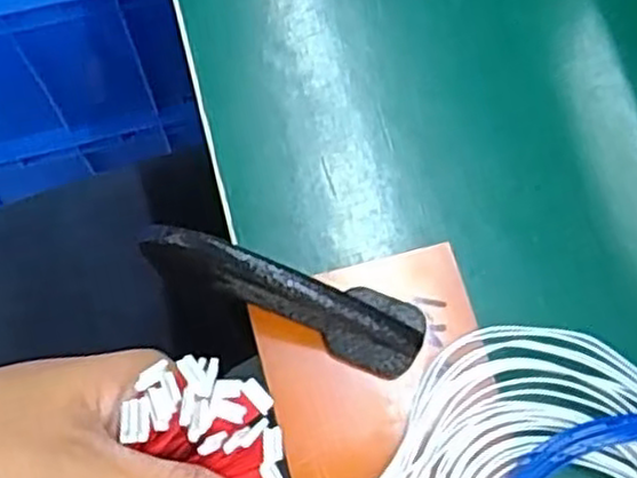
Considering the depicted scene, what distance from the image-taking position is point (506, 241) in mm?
287

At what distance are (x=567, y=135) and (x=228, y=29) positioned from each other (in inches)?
5.25

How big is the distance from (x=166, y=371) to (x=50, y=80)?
649mm

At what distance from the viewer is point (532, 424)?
255 millimetres

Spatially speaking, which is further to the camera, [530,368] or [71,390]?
[530,368]

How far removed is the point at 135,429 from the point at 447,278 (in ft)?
0.374

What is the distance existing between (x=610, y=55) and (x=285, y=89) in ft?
0.414

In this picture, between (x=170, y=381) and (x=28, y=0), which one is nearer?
(x=170, y=381)

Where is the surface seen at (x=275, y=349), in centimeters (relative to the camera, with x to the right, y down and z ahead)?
(-1.6, 4.1, 29.2)

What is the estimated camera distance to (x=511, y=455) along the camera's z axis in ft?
0.821

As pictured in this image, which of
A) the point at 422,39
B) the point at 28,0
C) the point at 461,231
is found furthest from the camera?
the point at 28,0

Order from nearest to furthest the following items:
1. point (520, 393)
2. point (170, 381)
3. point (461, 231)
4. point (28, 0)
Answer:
point (170, 381), point (520, 393), point (461, 231), point (28, 0)

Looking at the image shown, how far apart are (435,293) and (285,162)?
0.074 m

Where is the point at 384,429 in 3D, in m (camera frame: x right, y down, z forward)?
(0.021, 0.061, 0.255)

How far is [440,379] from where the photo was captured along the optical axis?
0.258 m

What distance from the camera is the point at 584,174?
0.977 ft

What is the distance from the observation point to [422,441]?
0.250 m

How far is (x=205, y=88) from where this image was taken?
0.302m

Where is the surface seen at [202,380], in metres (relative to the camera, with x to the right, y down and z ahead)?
(-0.033, 0.041, 0.228)

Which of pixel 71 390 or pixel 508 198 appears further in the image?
pixel 508 198

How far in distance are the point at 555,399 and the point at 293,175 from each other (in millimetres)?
119

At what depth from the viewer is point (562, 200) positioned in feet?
0.963

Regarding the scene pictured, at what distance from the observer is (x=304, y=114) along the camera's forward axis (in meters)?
0.301
